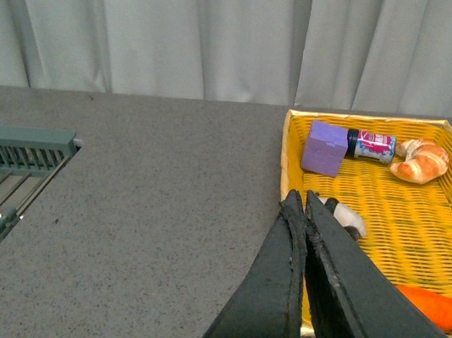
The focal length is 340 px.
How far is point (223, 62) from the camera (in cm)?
70.6
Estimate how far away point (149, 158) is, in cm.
56.7
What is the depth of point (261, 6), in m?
0.63
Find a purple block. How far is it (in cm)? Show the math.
Location: (327, 145)
Edge pixels: (318, 172), (332, 125)
Size in the image = sqrt((332 - 318)**2 + (172 - 125)**2) = 49 px
True size ~ 7.8 cm
Depth = focal length * true size / size in the image = 340 * 7.8 / 49 = 54.1 cm
